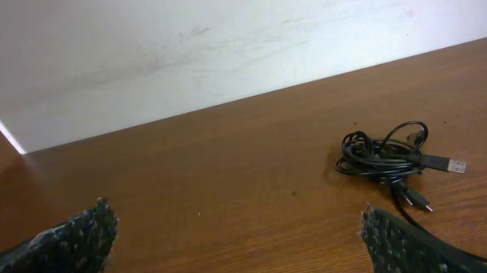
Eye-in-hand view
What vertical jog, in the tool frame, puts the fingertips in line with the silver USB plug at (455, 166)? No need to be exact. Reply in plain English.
It's 0.11 m down in the gripper's frame.
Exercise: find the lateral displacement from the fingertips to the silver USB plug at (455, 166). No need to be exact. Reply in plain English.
0.25 m to the right or so.
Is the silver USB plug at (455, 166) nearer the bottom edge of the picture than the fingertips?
No.
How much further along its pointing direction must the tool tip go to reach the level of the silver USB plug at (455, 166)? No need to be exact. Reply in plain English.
0.19 m forward.
